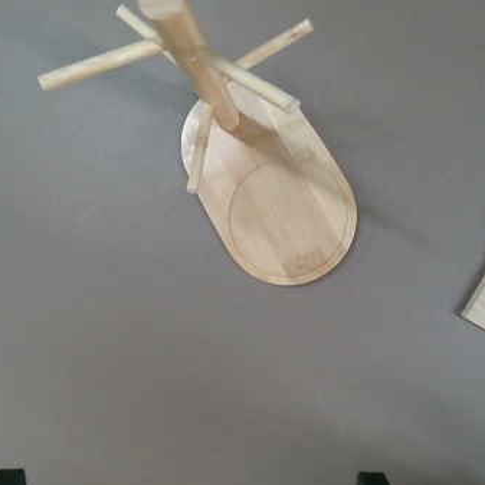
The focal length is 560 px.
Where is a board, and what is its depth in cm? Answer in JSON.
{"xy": [277, 199], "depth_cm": 56.3}
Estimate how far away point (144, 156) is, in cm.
58.6
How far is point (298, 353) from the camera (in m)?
0.583
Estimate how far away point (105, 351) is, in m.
0.607
